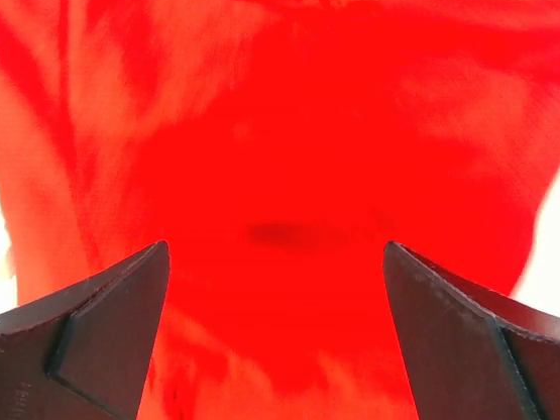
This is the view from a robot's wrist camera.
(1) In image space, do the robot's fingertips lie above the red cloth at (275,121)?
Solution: No.
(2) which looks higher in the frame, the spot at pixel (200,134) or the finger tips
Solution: In the frame, the spot at pixel (200,134) appears higher than the finger tips.
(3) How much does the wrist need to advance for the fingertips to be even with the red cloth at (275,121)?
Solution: I'd say 5.8 centimeters.
